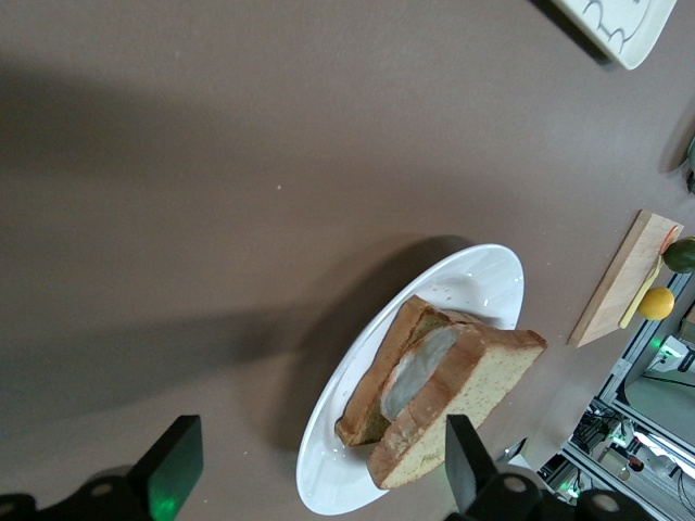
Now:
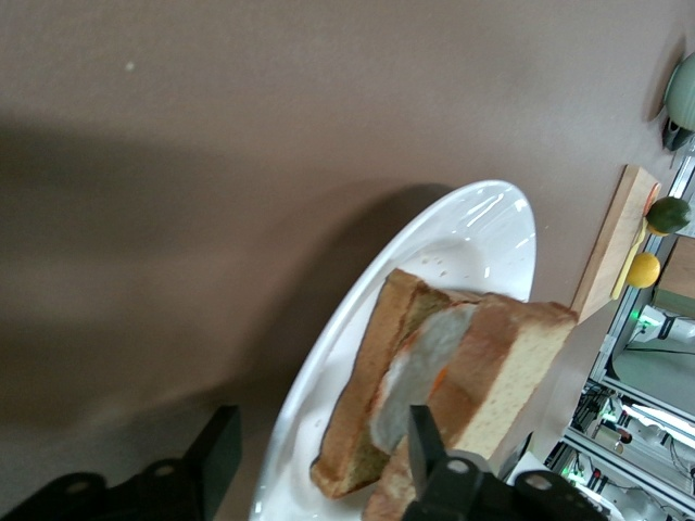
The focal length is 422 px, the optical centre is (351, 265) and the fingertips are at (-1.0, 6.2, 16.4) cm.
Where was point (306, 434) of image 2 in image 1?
[336, 400]
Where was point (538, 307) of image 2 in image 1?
[509, 334]
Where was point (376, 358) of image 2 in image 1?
[390, 354]
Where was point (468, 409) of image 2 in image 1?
[447, 397]
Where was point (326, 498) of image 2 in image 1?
[344, 445]
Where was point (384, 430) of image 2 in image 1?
[390, 405]
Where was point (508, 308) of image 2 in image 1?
[480, 334]
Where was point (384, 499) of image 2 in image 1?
[384, 450]
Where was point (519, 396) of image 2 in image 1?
[490, 395]
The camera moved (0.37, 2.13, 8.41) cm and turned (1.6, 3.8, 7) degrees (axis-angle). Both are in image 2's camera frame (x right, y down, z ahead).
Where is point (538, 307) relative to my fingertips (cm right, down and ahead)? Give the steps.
Same point in image 1: (509, 334)
Lens distortion: small
Without the rotation = (509, 334) rotated by (-1.6, -3.8, -7) degrees = (486, 327)
Shift in x = 486 - 538 = -52 px
Pixels from centre = 486 - 351 = 135 px
Depth = (focal length * move right - pixels from centre * move ahead) / shift = (422 * 0.37 - 135 * 8.41) / (-52) = (156.14 - 1135.35) / (-52) = -979.21 / (-52) = 18.8 cm
Right of the camera = (x - centre x) * depth / focal length = (538 - 351) * 18.8 / 422 = 8.3 cm
Down from the camera = (y - centre y) * depth / focal length = (307 - 265) * 18.8 / 422 = 1.9 cm
From the fingertips = (right, down, depth) - fingertips = (8.3, 1.9, 18.8) - (-1.0, 6.2, 16.4) = (9.3, -4.3, 2.4) cm
Would the fingertips close on that exact spot? no
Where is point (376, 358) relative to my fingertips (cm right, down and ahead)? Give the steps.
Same point in image 1: (390, 354)
Lens distortion: small
Without the rotation = (390, 354) rotated by (-1.6, -3.8, -7) degrees = (373, 362)
Shift in y = 362 - 358 = 4 px, too small to triangulate
Estimated depth ≈ 19.2 cm
Right of the camera = (x - centre x) * depth / focal length = (376 - 351) * 19.2 / 422 = 1.1 cm
Down from the camera = (y - centre y) * depth / focal length = (358 - 265) * 19.2 / 422 = 4.2 cm
From the fingertips = (right, down, depth) - fingertips = (1.1, 4.2, 19.2) - (-1.0, 6.2, 16.4) = (2.1, -2.0, 2.8) cm
Would the fingertips close on that exact spot? no
